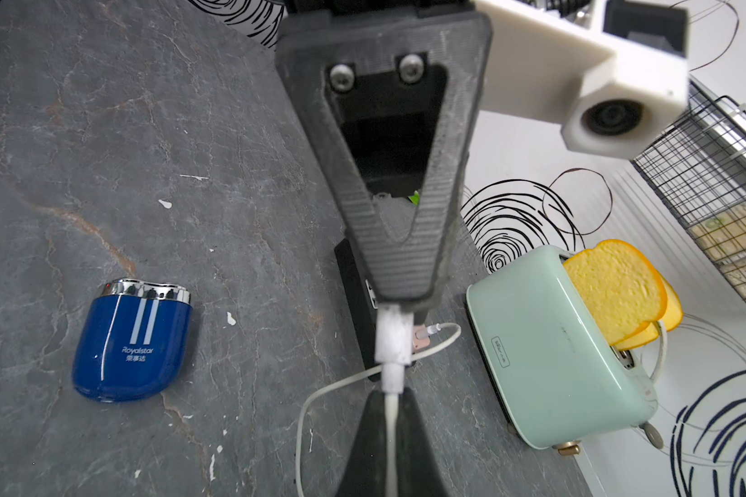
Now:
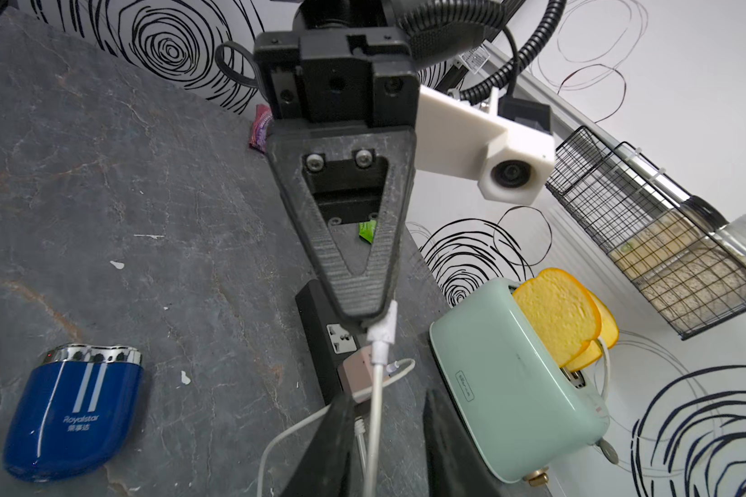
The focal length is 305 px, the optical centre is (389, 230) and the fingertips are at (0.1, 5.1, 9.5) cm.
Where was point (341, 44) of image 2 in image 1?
out of view
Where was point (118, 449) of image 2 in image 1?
[172, 380]
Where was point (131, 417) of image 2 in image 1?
[183, 352]
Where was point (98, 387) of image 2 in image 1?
[152, 322]
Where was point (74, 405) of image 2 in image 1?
[131, 337]
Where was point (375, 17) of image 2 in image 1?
out of view
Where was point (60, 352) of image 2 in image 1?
[116, 285]
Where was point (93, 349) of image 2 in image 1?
[145, 285]
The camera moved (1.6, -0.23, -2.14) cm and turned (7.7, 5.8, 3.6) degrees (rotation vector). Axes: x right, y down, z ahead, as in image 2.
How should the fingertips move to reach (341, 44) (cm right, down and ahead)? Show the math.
Match in image 1: out of view, so can't triangulate
Estimated depth ≈ 12.3 cm
Right of the camera ≈ -2.0 cm
Down from the camera ≈ -7.0 cm
From the fingertips = (right, down, depth) - fingertips = (-2.0, -7.0, 12.3) - (0.1, 5.1, 9.5) = (-2.1, -12.1, 2.8) cm
Would the fingertips close on that exact spot? no
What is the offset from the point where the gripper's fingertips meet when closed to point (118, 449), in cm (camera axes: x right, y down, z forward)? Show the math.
Match in image 1: (172, 380)
Lens distortion: small, but non-square pixels can throw off triangulation
Estimated depth ≈ 19.4 cm
Right of the camera ≈ -17.3 cm
Down from the camera ≈ 13.0 cm
From the fingertips = (right, down, depth) - fingertips = (-17.3, 13.0, 19.4) - (0.1, 5.1, 9.5) = (-17.4, 7.9, 9.9) cm
Would the fingertips close on that exact spot? no
